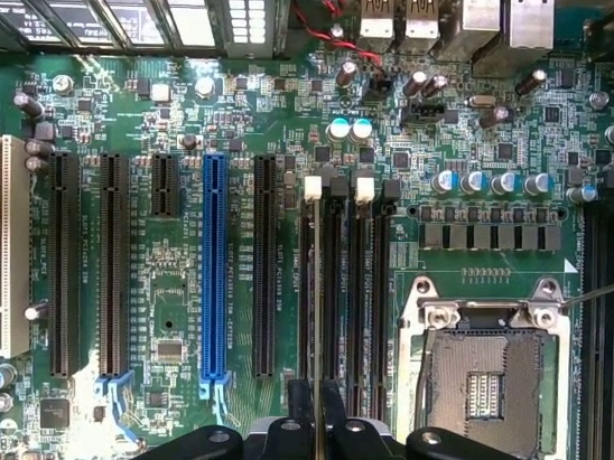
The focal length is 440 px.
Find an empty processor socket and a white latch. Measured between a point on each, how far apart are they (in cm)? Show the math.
Empty processor socket: at (487, 393), depth ≈ 18.9 cm
White latch: at (313, 188), depth ≈ 16.9 cm
Offset across the image ≈ 11.5 cm
Depth offset = 18.9 - 16.9 = 2.0 cm
Total distance = sqrt(offset across the image^2 + depth offset^2) = sqrt(11.5^2 + 2.0^2) = 11.7 cm
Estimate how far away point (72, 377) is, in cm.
18.4
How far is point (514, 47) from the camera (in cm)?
16.1
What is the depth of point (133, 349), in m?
0.186
